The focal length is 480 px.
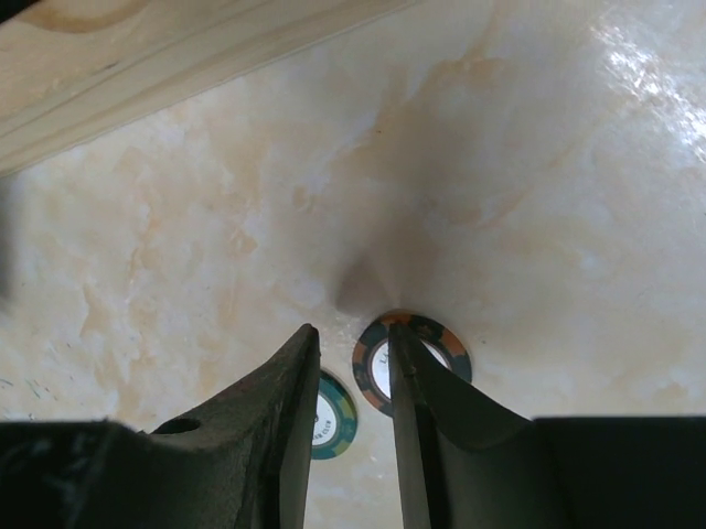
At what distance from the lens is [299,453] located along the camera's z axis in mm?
99

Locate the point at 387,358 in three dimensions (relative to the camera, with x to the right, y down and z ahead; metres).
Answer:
(0.011, 0.030, 0.152)

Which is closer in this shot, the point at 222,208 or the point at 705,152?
the point at 705,152

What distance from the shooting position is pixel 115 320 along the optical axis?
7.79 inches

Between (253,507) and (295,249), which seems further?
(295,249)

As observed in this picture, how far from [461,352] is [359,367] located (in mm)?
36

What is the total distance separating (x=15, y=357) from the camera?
229 mm

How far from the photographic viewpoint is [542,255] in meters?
0.132

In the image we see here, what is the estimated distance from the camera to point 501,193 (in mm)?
130

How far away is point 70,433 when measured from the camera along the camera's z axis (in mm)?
33

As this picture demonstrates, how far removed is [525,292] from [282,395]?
0.080 m

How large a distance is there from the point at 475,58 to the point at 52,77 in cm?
9.8

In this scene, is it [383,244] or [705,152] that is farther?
[383,244]

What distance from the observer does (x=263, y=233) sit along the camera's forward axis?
0.525ft

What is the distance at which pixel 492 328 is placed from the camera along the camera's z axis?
0.471ft

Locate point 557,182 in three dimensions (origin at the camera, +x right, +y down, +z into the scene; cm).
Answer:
(5.4, -2.2, 12.4)

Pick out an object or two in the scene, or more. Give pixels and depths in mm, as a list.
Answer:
- green chip (337, 419): 175 mm
- brown chip (444, 339): 149 mm
- wooden rail (121, 77): 108 mm

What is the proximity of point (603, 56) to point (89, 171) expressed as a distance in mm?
170
